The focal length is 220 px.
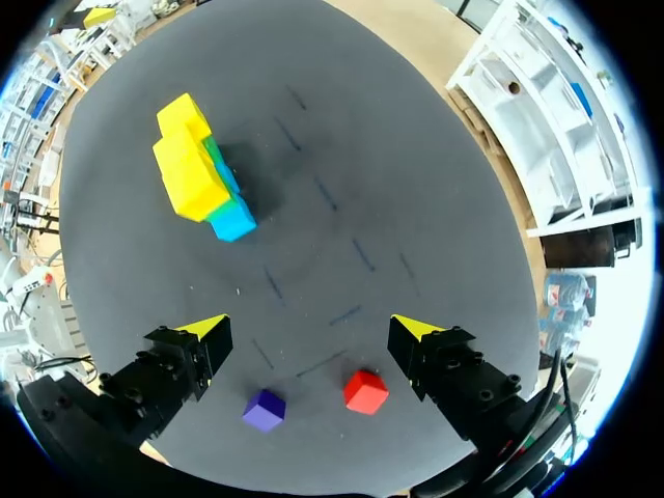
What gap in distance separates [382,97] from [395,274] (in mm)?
203

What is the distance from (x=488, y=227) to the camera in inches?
7.83

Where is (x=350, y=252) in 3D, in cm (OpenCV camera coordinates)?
(2.9, 1.0, 19.7)

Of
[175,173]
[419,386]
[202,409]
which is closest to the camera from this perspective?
[419,386]

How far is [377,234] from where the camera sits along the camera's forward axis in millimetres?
198

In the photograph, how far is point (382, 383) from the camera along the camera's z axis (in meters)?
0.173

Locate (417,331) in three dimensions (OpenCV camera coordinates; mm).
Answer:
(42, 38, 81)

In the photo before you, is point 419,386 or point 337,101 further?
point 337,101

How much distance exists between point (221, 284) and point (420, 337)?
17.9 cm

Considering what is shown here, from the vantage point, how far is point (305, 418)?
18.2cm

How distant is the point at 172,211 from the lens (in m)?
0.199

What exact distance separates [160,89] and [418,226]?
0.419 m

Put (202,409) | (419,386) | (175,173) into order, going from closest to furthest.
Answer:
(419,386) < (175,173) < (202,409)

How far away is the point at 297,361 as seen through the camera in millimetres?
188

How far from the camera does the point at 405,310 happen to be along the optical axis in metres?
0.193

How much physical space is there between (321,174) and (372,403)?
22.1 centimetres

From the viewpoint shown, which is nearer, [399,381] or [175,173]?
[175,173]

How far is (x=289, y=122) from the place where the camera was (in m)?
0.207

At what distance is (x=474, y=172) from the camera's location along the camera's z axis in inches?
8.02

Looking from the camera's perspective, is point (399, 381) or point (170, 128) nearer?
point (170, 128)

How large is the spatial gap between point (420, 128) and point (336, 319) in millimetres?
225

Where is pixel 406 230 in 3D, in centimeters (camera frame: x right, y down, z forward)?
(8.4, -1.0, 19.9)

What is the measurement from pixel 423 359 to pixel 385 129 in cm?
22.0
